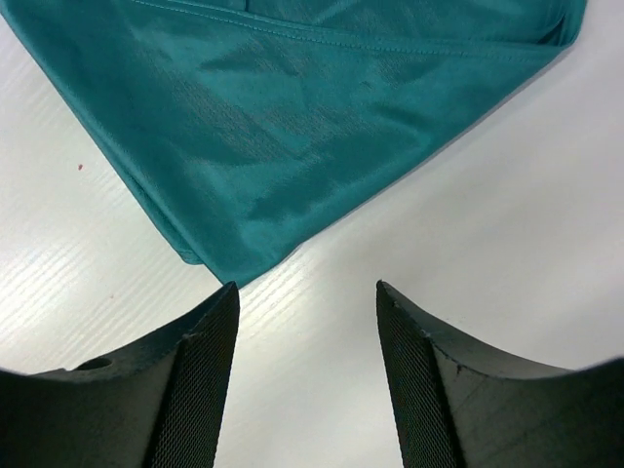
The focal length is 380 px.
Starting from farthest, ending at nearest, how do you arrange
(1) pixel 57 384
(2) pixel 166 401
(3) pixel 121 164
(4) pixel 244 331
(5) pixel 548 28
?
(4) pixel 244 331
(3) pixel 121 164
(5) pixel 548 28
(2) pixel 166 401
(1) pixel 57 384

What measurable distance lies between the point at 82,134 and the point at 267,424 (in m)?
0.217

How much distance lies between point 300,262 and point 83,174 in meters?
0.140

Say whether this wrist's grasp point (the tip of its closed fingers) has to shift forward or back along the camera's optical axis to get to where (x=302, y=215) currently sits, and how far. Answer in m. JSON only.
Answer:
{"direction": "forward", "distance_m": 0.065}

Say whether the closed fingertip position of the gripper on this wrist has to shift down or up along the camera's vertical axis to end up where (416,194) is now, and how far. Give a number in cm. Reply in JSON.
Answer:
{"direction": "up", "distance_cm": 4.3}

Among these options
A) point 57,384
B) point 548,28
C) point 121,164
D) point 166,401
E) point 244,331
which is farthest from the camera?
point 244,331

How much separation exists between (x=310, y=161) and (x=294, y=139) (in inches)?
0.56

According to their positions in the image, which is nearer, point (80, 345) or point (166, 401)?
point (166, 401)

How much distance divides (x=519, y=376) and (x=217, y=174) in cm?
18.4

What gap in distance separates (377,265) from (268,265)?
0.064m

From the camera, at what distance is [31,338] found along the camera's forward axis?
10.09 inches

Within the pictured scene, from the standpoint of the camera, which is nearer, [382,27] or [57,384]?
[57,384]

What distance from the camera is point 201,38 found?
20.1 cm

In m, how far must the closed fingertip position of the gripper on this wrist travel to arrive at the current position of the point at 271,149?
0.091

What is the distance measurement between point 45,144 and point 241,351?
17.2 cm

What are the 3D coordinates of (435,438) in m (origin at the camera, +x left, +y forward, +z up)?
(-0.027, 0.080, -0.043)

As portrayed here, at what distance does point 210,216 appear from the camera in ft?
0.715

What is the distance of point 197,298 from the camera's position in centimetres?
23.9

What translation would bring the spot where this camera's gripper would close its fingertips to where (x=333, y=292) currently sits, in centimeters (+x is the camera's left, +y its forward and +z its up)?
(-1.6, 8.1, -1.4)

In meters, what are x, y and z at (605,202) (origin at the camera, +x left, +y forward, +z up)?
(-0.160, 0.204, 0.018)

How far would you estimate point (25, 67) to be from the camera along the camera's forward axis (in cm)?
21.4

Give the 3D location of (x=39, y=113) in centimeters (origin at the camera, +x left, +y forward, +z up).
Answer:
(15.8, 22.0, 7.1)

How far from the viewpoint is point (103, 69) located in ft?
0.679

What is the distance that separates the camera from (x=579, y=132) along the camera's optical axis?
0.197 meters

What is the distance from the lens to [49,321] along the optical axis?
0.252 meters

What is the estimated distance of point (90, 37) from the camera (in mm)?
203

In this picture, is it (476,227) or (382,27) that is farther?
(476,227)
